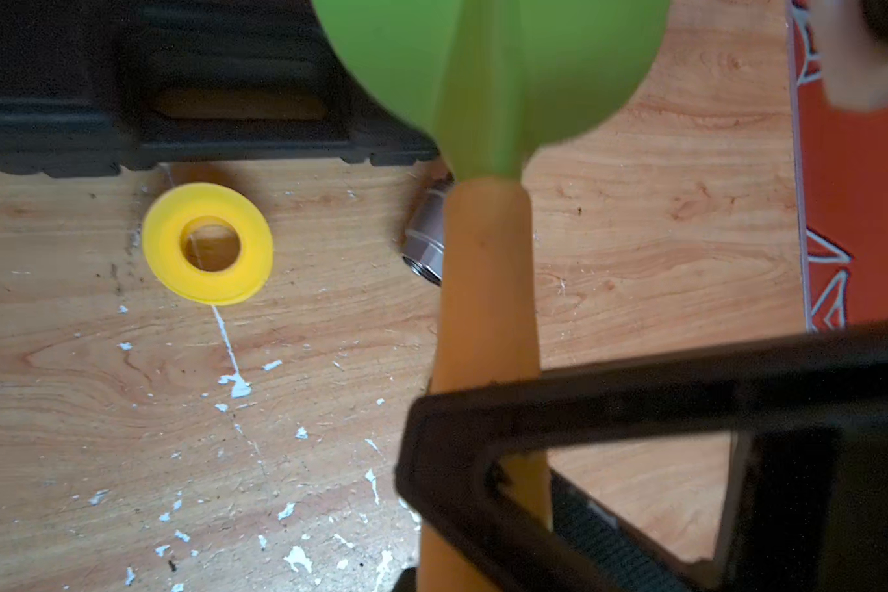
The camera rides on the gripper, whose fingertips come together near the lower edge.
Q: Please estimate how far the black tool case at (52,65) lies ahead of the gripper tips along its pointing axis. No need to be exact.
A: Approx. 0.13 m.
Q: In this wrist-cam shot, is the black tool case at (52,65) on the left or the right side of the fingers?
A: From what I can see, left.
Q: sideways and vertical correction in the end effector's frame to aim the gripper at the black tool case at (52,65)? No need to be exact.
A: You'd move 0.17 m to the left and 0.10 m up.
